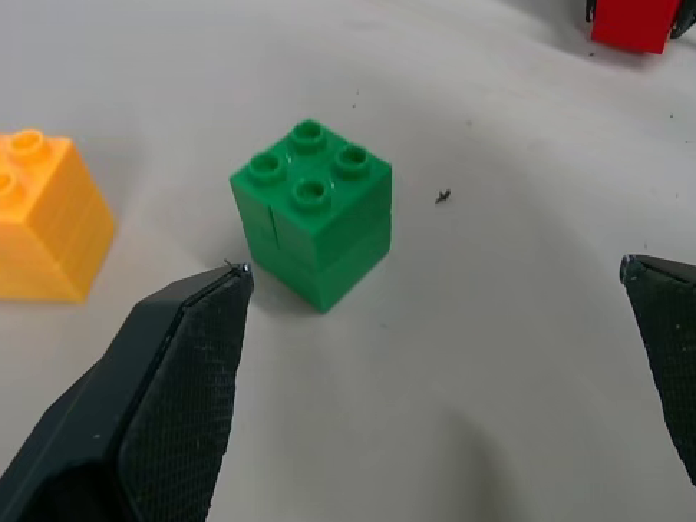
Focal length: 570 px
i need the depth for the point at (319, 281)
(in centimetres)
15.2cm

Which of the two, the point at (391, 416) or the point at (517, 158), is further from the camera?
the point at (517, 158)

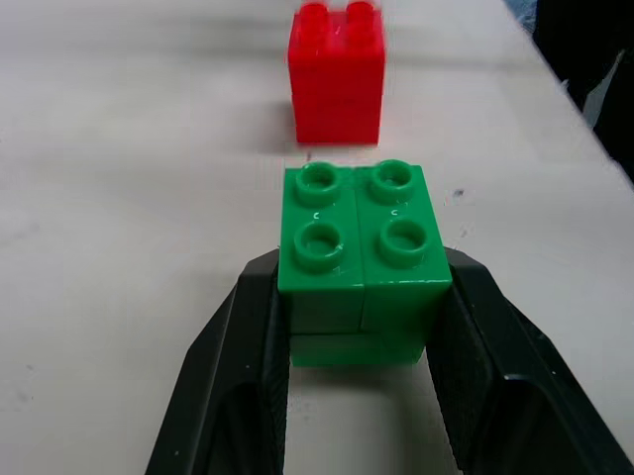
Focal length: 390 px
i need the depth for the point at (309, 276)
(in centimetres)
7.3cm

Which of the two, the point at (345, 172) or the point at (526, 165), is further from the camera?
the point at (526, 165)

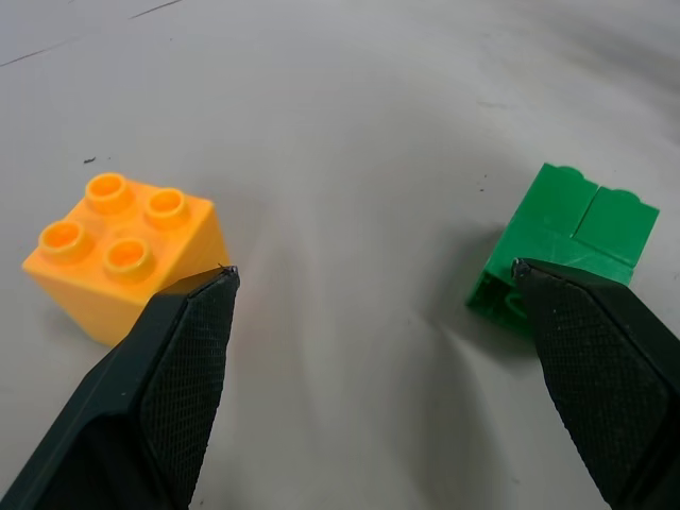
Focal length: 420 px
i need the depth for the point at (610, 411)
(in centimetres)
6.5cm

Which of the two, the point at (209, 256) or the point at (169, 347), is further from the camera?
the point at (209, 256)

